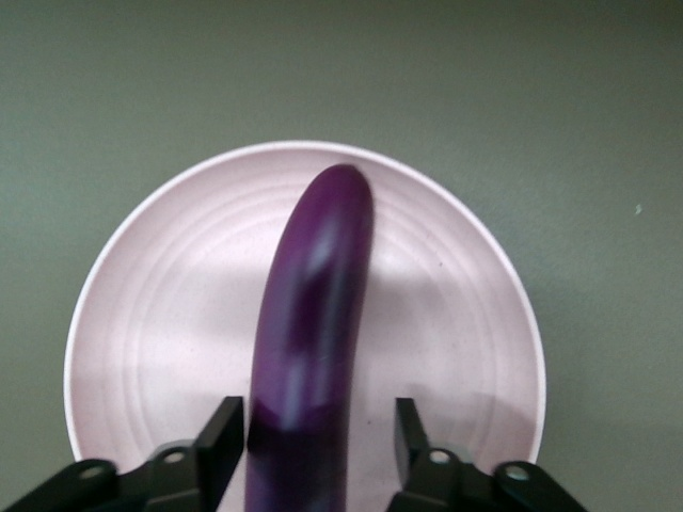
- What's the range from the camera to the purple eggplant at (315, 288), in cm? Roughly is fine. Digits only.
= 15
- When you look at this photo, can you tell me which of the two, the pink plate at (139, 320) or the spot at (239, 406), is positioned farther away from the camera that took it?
= pink plate at (139, 320)
- Camera-to-spot at (501, 390) range, in cm? Roughly is fine. Digits only.
= 17
- What's the depth of the spot at (126, 294) in this frame, in cm? Roughly is fine. Digits only.
= 18
- Is the spot at (12, 143) less than 10cm out from the lens? Yes or no?
= No.
